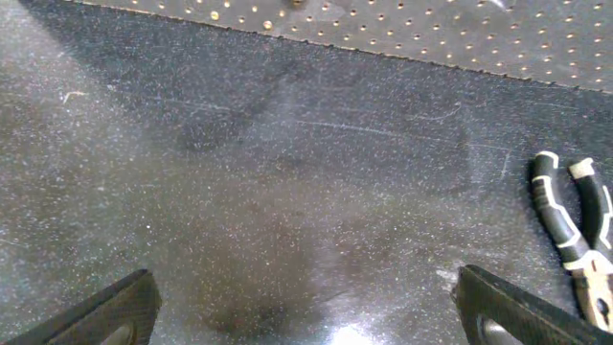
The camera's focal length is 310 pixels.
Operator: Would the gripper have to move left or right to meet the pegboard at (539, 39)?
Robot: right
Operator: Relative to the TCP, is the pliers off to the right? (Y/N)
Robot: Y
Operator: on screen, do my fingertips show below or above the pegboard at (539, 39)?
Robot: below
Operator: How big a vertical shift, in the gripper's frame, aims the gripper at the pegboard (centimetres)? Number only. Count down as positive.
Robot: -5.8
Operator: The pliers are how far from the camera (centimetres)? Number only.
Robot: 23.5
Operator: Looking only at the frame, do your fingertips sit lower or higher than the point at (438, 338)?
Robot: higher
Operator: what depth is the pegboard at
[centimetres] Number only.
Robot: 28.0
